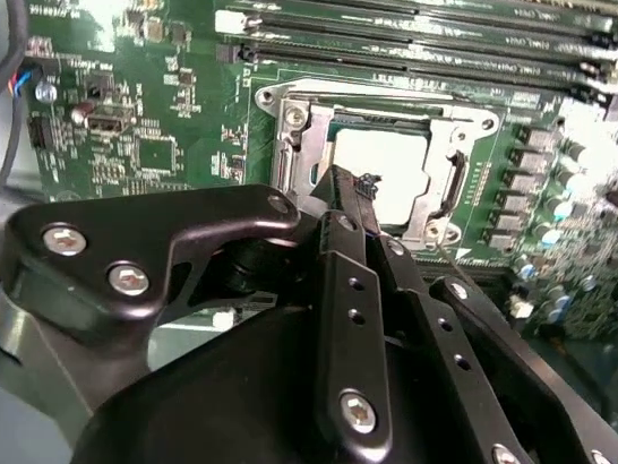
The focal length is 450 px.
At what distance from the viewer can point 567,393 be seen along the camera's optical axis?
9.4cm

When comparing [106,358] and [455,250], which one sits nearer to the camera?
[106,358]

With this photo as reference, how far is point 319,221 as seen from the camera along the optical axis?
0.122 metres

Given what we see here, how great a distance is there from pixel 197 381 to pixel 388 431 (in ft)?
0.093

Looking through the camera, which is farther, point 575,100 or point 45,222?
point 575,100

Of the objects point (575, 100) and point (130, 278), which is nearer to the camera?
point (130, 278)

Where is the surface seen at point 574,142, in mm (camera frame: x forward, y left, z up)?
(195, -117, 40)

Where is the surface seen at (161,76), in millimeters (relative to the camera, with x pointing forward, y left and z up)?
(175, 58, 62)

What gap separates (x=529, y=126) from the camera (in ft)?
0.621

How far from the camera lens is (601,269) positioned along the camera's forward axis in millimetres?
233

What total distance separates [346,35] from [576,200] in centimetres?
13.5

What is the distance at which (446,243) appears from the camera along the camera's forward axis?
0.719 ft

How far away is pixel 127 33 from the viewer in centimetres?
16.6

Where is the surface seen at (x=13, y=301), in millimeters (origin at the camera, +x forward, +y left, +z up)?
(70, 46, -11)

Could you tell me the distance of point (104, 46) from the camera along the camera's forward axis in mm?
168

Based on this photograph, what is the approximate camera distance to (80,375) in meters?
0.066

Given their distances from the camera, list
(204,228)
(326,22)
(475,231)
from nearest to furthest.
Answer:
1. (204,228)
2. (326,22)
3. (475,231)

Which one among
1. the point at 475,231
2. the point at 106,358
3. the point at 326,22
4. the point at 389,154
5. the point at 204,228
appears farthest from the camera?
the point at 475,231

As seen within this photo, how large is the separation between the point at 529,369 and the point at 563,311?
0.174m

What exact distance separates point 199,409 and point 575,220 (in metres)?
0.214

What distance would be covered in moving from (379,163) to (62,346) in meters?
0.146

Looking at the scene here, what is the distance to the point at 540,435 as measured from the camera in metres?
0.090
